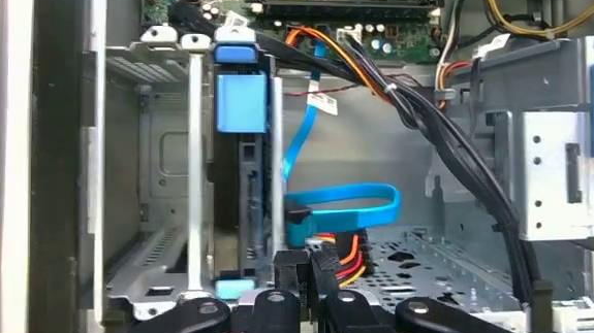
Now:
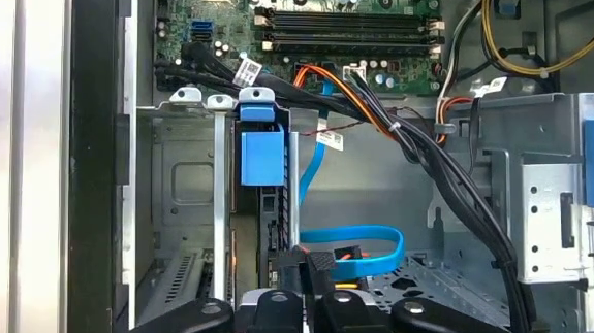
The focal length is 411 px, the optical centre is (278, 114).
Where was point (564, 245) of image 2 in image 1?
[570, 200]
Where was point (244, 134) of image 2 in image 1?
[221, 77]
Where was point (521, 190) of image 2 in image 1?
[523, 143]
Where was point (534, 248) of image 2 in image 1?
[537, 203]
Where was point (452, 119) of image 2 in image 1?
[453, 85]
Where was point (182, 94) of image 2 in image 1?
[155, 33]
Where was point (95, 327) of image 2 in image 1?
[57, 278]
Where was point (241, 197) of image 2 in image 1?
[219, 147]
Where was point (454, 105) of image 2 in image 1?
[454, 70]
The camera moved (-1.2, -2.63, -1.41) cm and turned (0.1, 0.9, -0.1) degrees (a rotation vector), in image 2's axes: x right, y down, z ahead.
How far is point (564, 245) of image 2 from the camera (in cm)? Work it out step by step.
Match in image 1: (570, 200)
Lens distortion: small
With the camera's turn undone = (570, 200) rotated by (-0.1, -0.9, 0.1) degrees = (560, 200)
Disparity in y = 200 - 245 = -45 px
Pixels from centre = 200 - 114 = 86 px
Depth = (focal length · move down - pixels from centre · move ahead) / disparity = (411 · (-2.63) - 86 · (-1.41)) / (-45) = (-1080.93 - (-121.26)) / (-45) = -959.67 / (-45) = 21.3 cm
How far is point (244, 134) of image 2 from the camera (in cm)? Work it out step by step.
Match in image 1: (221, 77)
Lens distortion: small
With the camera's turn undone = (221, 77) rotated by (-0.1, -0.9, 0.1) degrees = (214, 78)
Disparity in y = 78 - 134 = -56 px
Pixels from centre = 78 - 114 = -36 px
Depth = (focal length · move down - pixels from centre · move ahead) / disparity = (411 · (-2.63) - (-36) · (-1.41)) / (-56) = (-1080.93 - 50.76) / (-56) = -1131.69 / (-56) = 20.2 cm
